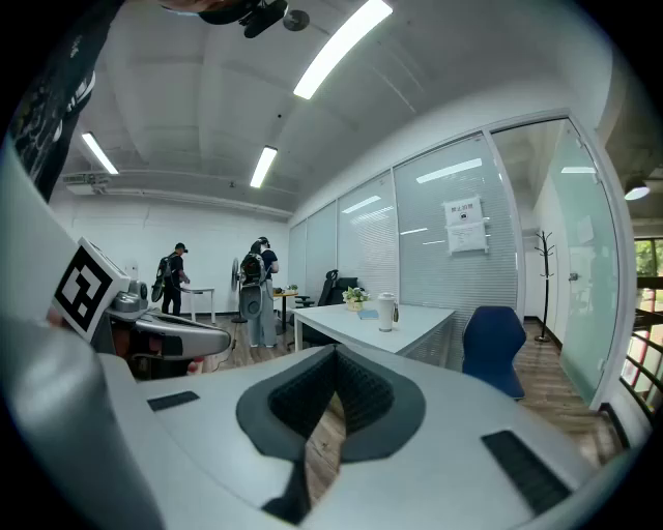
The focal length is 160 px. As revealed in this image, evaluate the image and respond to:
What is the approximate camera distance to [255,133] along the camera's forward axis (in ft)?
7.517

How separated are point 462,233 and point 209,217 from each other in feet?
16.191

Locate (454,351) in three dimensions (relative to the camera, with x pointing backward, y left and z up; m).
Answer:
(-1.115, -1.086, -0.760)

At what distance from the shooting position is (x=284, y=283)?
4273 mm

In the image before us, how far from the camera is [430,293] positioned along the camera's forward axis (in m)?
1.364

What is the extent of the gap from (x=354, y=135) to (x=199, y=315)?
511.8cm

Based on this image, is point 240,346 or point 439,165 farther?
point 240,346

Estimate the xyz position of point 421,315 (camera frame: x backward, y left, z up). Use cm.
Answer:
(-108.7, -66.5, -36.4)

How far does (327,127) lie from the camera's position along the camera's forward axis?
235.2 cm

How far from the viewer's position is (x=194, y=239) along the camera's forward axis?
3.064m

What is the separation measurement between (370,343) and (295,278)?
3.396m

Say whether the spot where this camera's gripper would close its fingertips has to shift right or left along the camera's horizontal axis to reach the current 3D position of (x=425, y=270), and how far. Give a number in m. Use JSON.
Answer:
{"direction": "right", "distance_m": 0.901}

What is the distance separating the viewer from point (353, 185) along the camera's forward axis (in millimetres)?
2282

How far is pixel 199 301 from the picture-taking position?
9.881 feet

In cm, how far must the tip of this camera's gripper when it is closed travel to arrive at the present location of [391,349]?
57.3

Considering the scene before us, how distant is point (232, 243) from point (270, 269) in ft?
7.775

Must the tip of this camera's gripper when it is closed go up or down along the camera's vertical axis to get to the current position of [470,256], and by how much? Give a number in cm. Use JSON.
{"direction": "up", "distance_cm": 15.3}

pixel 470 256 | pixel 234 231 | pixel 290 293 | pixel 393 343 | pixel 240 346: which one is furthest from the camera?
pixel 234 231

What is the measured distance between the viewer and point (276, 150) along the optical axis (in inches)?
79.98

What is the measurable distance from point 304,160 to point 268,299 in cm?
316.7

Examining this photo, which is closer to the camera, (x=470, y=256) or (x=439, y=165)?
(x=470, y=256)

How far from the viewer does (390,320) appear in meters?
0.775

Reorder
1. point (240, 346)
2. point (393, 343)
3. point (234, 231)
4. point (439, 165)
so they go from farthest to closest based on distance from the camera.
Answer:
1. point (234, 231)
2. point (240, 346)
3. point (439, 165)
4. point (393, 343)

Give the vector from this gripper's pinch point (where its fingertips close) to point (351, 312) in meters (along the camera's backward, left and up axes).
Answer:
(-1.170, -0.151, -0.318)

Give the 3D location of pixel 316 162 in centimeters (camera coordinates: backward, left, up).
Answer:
(-328.2, 42.6, 251.0)

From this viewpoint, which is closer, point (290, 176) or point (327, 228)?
point (327, 228)

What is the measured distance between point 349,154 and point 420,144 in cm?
139.0
